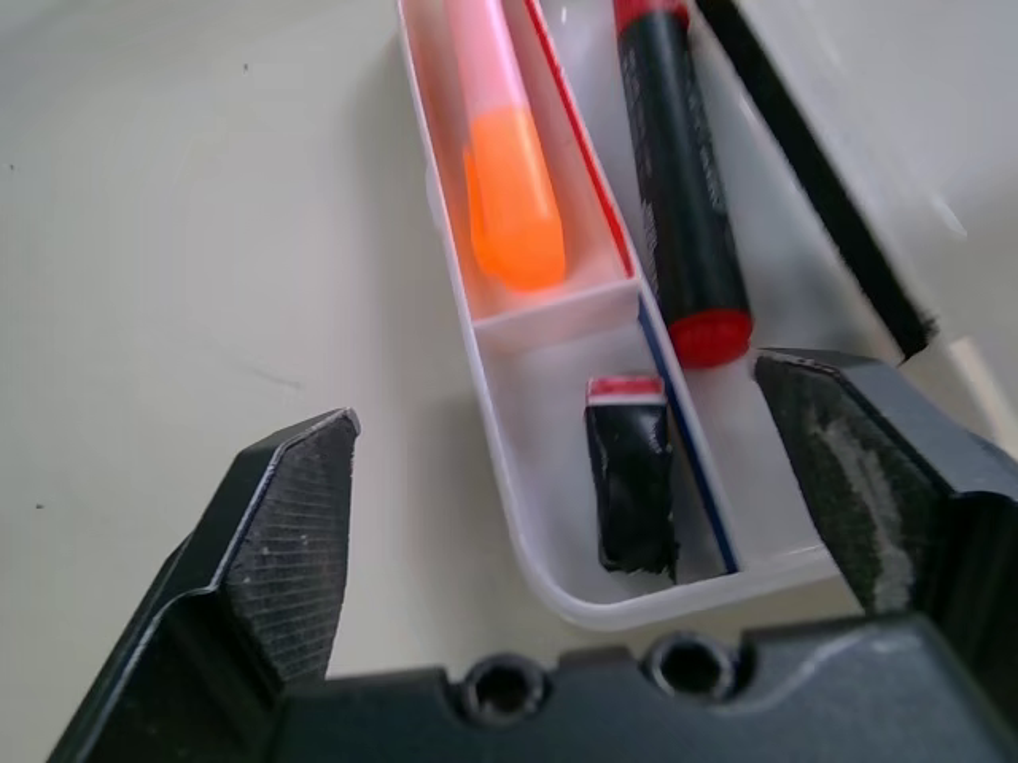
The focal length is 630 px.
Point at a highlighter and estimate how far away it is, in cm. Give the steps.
Pixel: (517, 242)
Edges: (464, 148), (539, 139)
Apparent span = √((539 - 464)² + (148 - 139)²) = 76 px
Real span ≈ 1.7 cm
Distance from the camera = focal length · real span / apparent span = 630 · 1.7 / 76 = 14.1 cm
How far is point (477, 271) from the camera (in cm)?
14.7
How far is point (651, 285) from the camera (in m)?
0.138
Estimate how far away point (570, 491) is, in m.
0.125
